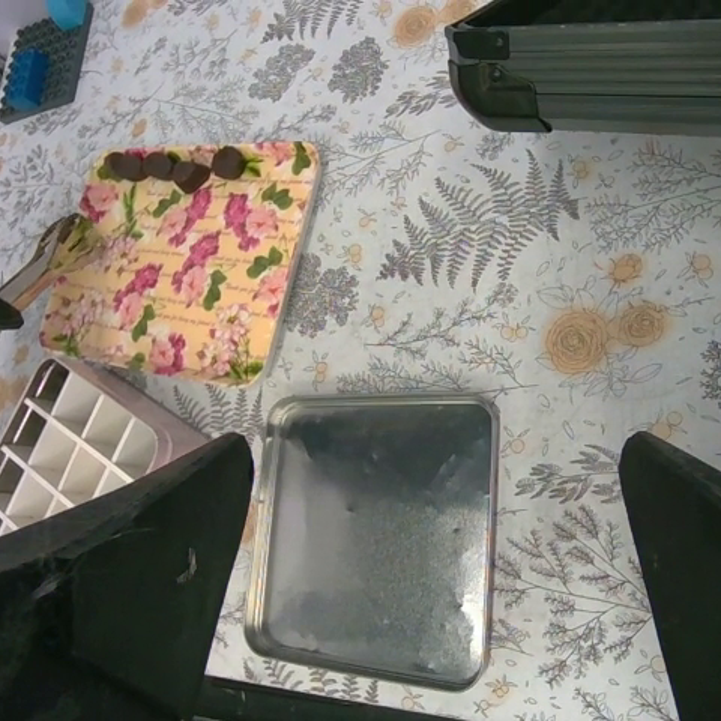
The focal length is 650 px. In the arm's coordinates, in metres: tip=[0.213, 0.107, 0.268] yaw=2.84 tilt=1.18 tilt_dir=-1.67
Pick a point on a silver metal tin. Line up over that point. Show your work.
Silver metal tin: pixel (368, 600)
Going straight down, the gripper lands at: (633, 503)
Gap right in the image ~ -0.179 m
Gap up in the image ~ -0.060 m
Image right, in the arm's axes = (cos(yaw), sin(yaw)) = (cos(2.84), sin(2.84)) = (-0.955, 0.297)
Image up, in the arm's axes = (-sin(yaw), cos(yaw)) = (-0.297, -0.955)
Move = gap right * image right + gap up * image up = -0.179 * (-0.955, 0.297) + (-0.060) * (-0.297, -0.955) = (0.189, 0.004) m
Target = tip + move = (0.213, 0.107) + (0.189, 0.004) = (0.402, 0.111) m
Length of the move = sqrt(0.189**2 + 0.004**2) = 0.189 m
Lined up before moving (within 0.02 m)? 0.189 >= 0.02, so no
